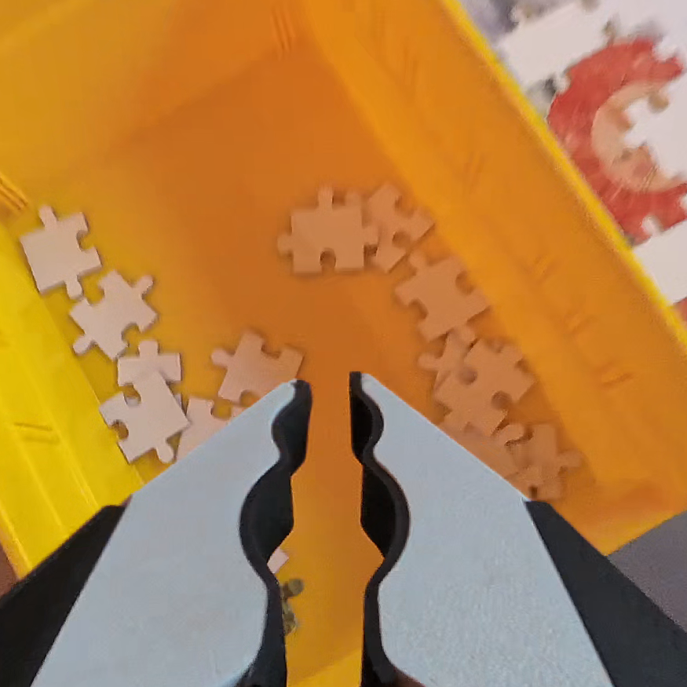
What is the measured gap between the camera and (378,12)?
0.884 ft

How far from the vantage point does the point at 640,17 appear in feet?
1.099

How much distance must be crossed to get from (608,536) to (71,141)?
29.9cm

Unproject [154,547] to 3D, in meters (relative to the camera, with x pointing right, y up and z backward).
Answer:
(-0.026, -0.029, -0.084)

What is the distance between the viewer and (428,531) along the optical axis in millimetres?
87

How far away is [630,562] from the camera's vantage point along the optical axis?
0.271 meters

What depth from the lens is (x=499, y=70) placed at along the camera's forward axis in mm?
221

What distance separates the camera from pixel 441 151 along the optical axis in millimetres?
277

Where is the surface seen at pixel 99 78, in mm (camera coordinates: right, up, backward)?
(-109, 113, -303)

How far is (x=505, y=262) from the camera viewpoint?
10.56 inches

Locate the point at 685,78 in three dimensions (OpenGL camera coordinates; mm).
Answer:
(162, 120, -325)

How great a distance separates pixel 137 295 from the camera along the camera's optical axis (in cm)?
31.5

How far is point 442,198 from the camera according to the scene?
0.296m
